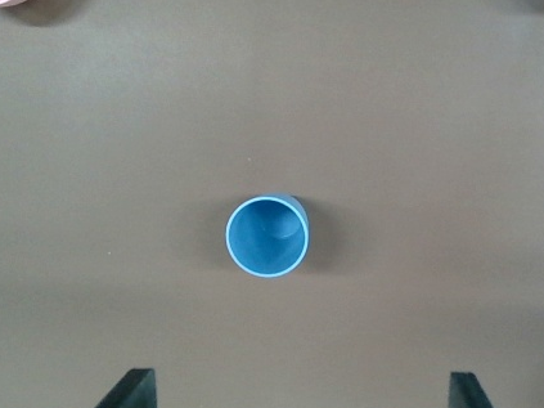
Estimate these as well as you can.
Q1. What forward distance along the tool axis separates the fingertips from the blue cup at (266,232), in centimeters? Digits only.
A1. 40.8

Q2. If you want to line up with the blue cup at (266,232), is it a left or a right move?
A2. left

